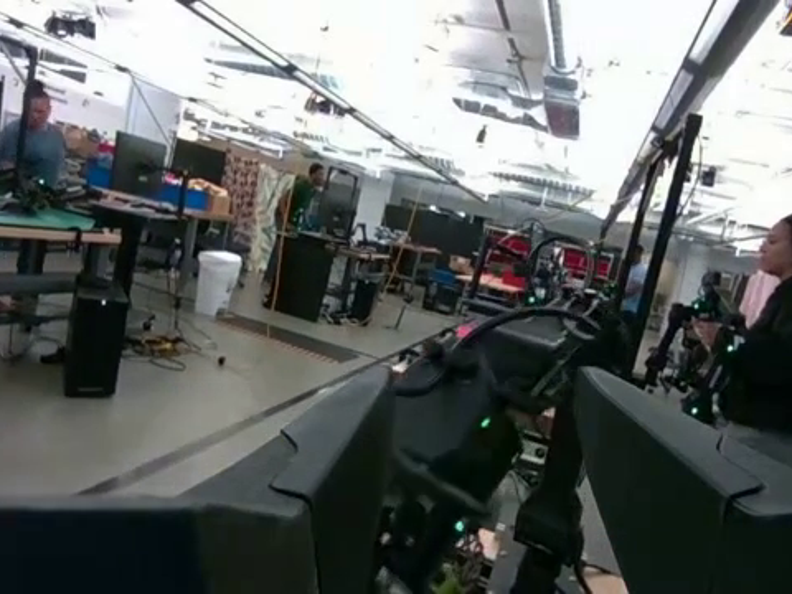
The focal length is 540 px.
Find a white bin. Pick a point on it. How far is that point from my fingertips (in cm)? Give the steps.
Where the fingertips would meet: at (491, 395), depth ≈ 11.0 cm
White bin: at (220, 263), depth ≈ 537.8 cm
Ahead = object depth - fingertip depth = 537.8 - 11.0 = 526.8 cm
Right of the fingertips ≈ -225.0 cm
Down from the fingertips ≈ -40.5 cm
Total distance = √(ahead² + right² + down²) = √(526.8² + (-225.0)² + (-40.5)²) = 574.3 cm
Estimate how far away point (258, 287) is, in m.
5.87
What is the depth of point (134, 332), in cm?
407.9
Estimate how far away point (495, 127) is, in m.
5.70
